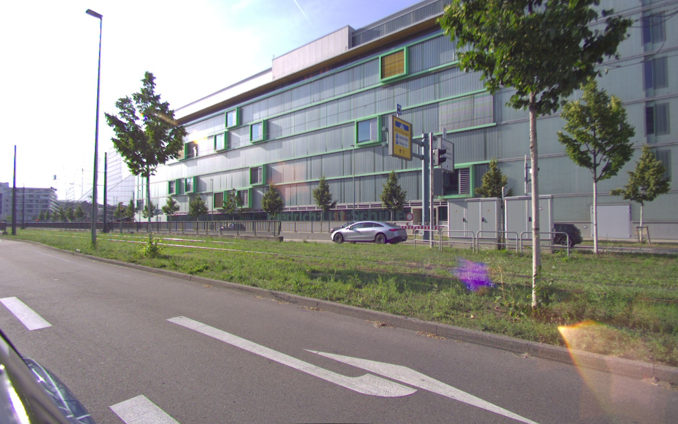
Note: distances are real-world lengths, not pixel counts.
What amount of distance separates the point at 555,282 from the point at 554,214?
7.44 m

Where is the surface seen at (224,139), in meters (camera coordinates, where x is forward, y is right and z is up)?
(65.42, -20.26, 12.95)

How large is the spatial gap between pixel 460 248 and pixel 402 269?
268 inches

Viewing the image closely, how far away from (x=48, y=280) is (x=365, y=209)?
37970 millimetres

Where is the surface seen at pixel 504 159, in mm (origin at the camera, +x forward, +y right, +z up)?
(34546, 16779, 4910)

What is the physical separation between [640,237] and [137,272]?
3010 cm

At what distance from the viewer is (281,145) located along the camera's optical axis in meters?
55.9

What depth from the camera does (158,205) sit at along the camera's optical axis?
71.8 meters

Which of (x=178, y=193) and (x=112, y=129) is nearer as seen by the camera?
(x=112, y=129)

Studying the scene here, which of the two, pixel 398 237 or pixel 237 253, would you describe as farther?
pixel 398 237

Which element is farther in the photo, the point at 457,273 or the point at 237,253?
the point at 237,253

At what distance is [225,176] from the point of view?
65.8 meters

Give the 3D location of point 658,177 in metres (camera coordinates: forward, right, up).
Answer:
(22.79, 21.03, 2.07)

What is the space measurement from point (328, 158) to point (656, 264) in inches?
1616

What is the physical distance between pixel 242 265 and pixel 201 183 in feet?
215

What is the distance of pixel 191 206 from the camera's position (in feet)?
203

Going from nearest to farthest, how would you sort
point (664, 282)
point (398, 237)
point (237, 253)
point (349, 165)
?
point (664, 282) → point (237, 253) → point (398, 237) → point (349, 165)

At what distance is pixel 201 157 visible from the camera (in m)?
70.9

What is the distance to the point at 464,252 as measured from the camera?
47.4 ft

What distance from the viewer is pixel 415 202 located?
133ft

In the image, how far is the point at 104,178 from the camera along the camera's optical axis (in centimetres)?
4318

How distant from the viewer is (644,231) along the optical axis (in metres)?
27.8

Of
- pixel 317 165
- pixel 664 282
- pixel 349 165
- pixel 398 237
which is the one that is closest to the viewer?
pixel 664 282
